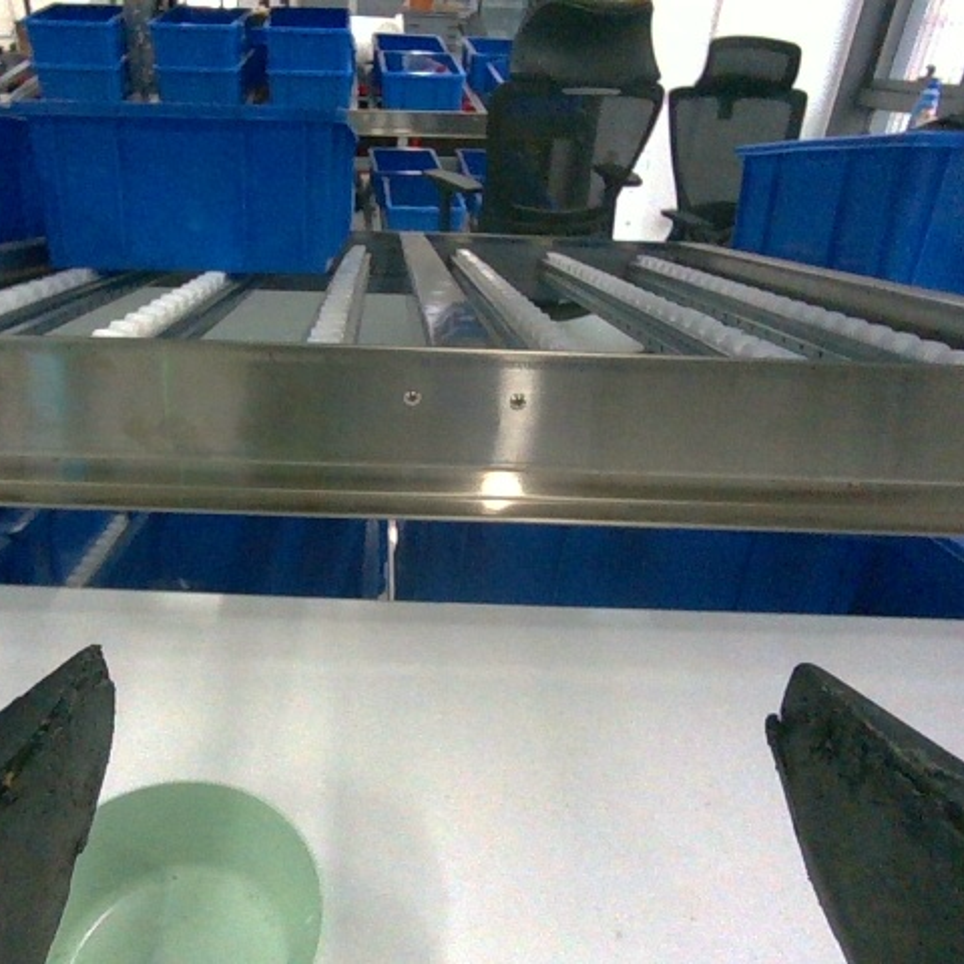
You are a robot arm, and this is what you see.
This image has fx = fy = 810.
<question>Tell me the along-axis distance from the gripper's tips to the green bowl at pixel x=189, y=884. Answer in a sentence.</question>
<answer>Depth-wise, along the approach, the green bowl at pixel x=189, y=884 lies in front of the fingers by 14.1 cm.</answer>
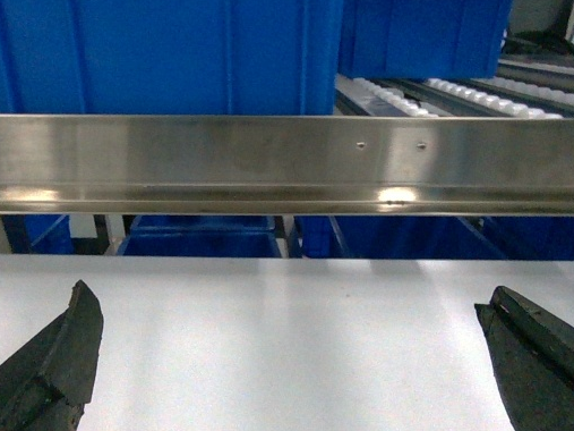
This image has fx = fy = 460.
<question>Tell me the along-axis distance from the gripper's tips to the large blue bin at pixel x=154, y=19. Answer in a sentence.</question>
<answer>Depth-wise, along the approach, the large blue bin at pixel x=154, y=19 lies in front of the fingers by 34.7 cm.</answer>
